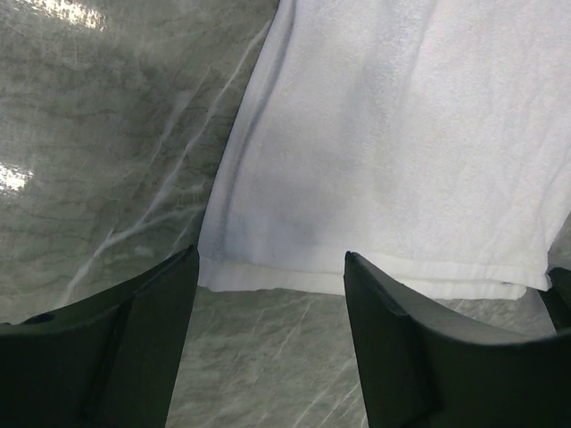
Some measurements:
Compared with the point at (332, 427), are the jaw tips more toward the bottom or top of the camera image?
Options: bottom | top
top
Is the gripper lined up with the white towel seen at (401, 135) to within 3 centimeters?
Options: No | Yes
No
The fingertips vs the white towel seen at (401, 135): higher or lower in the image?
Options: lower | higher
lower
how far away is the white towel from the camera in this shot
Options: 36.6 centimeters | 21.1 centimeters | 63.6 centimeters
21.1 centimeters
